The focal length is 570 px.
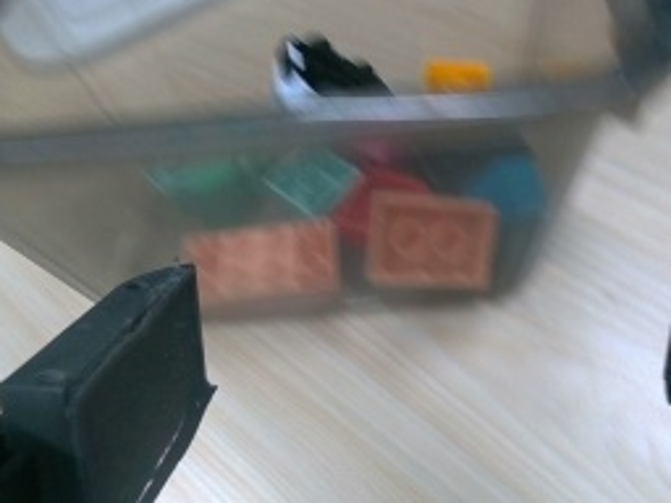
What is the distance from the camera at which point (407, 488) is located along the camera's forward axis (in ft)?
0.674

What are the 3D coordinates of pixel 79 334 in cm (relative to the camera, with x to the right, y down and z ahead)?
(-3.2, 1.0, 7.4)

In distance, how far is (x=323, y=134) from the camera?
0.135m

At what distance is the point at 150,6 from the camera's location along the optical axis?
39.9cm

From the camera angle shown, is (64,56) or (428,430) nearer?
(428,430)

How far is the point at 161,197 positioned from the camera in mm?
172

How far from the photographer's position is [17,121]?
243 millimetres

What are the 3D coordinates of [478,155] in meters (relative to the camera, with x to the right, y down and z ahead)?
(0.039, -0.026, 0.153)

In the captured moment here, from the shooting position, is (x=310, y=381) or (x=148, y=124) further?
(x=310, y=381)

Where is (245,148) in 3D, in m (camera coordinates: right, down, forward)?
(-0.021, -0.025, 0.138)

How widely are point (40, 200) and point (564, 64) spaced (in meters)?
0.186

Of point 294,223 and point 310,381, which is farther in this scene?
point 310,381

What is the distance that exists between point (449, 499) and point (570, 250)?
0.120 m

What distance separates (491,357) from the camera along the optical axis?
0.227 m

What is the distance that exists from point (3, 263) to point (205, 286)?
0.135 meters

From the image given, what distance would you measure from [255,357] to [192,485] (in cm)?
5.5

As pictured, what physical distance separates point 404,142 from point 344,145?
0.019 metres

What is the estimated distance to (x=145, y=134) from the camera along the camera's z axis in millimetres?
140

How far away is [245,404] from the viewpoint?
235mm

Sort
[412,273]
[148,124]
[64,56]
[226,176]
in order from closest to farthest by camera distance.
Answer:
1. [148,124]
2. [226,176]
3. [412,273]
4. [64,56]

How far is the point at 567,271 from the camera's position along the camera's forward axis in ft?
0.794

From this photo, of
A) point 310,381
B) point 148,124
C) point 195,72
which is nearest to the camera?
point 148,124

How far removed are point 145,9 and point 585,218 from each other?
0.321 meters
